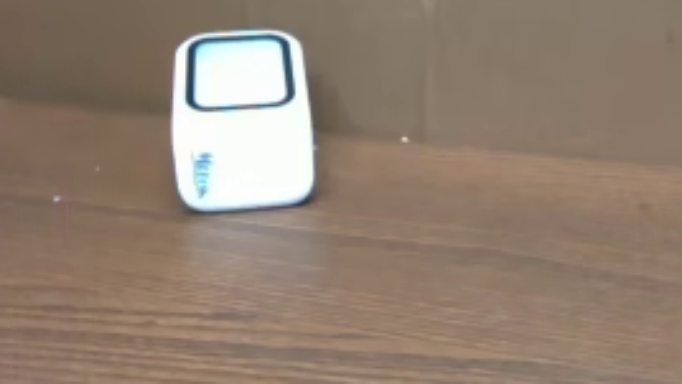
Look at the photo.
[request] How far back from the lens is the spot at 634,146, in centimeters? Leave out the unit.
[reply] 59.8
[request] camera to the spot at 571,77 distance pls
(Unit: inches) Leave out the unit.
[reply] 23.3
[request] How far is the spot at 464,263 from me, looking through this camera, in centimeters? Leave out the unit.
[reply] 49.2
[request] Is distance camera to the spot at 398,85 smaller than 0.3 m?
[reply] nope
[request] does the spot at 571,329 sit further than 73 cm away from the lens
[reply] nope
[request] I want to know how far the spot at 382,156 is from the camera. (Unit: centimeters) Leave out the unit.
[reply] 63.8
